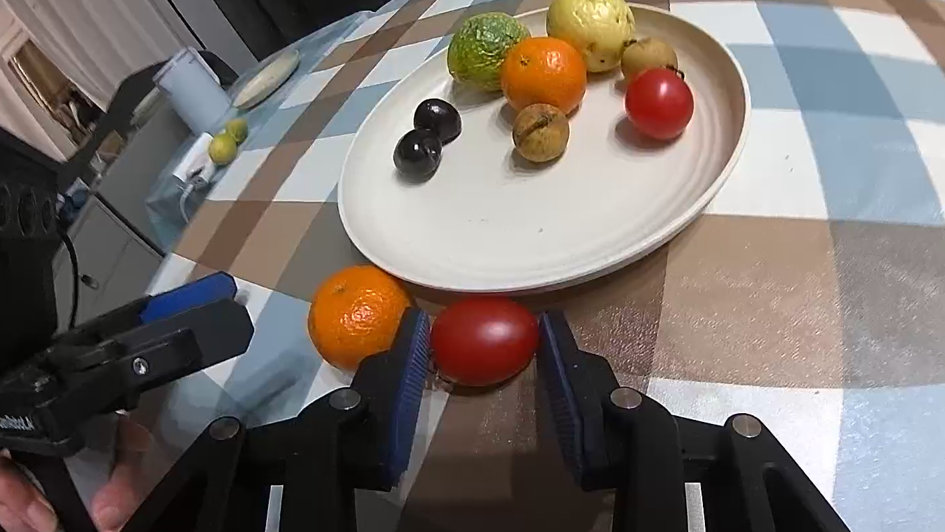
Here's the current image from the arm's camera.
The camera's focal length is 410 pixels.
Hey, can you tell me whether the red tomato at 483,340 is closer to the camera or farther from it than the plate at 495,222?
closer
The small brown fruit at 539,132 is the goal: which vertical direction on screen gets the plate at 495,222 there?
up
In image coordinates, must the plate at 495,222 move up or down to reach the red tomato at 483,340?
down
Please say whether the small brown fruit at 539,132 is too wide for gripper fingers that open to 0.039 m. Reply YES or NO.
NO
